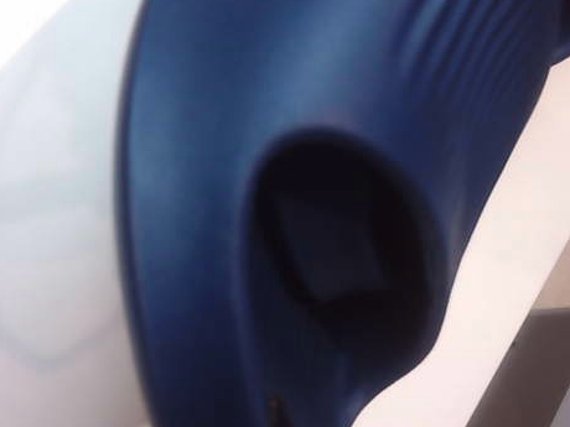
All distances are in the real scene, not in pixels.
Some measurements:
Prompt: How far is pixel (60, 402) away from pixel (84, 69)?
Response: about 11.7 centimetres

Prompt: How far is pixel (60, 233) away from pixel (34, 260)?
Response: about 1.2 centimetres

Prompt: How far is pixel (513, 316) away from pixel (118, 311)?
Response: about 20.1 centimetres

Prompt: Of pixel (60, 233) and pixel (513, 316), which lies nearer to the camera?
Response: pixel (60, 233)

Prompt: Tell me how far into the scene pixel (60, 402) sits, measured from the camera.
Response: about 19.0 centimetres

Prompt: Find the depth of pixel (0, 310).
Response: about 18.4 centimetres

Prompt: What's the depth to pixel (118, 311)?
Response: about 20.2 centimetres

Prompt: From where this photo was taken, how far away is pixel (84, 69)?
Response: about 20.6 centimetres

